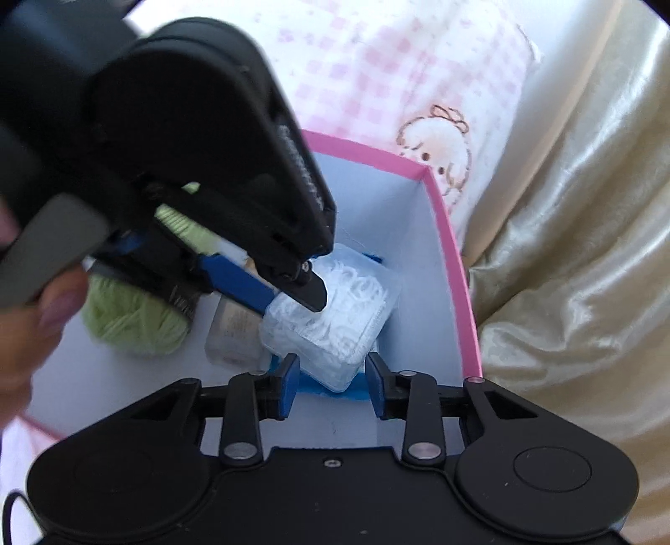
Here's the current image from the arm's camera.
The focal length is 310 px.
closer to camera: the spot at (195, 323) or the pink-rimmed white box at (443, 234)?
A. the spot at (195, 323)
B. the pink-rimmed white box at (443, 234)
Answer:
B
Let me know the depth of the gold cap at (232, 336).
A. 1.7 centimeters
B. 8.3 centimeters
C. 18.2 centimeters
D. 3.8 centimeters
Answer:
C
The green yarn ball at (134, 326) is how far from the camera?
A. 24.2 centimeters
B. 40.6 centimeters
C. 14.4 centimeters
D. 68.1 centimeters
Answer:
C
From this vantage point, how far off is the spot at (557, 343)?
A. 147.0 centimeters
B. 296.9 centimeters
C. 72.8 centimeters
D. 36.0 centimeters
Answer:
D
